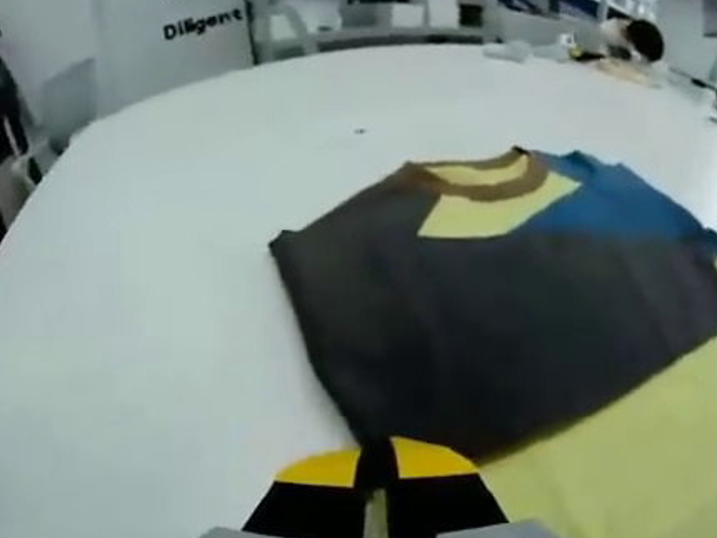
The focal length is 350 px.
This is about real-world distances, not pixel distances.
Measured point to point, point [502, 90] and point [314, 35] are 159 cm apart.
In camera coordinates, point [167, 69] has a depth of 181 cm.
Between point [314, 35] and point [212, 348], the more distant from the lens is point [314, 35].
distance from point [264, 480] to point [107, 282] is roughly 18 cm
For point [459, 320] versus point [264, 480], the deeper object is point [459, 320].
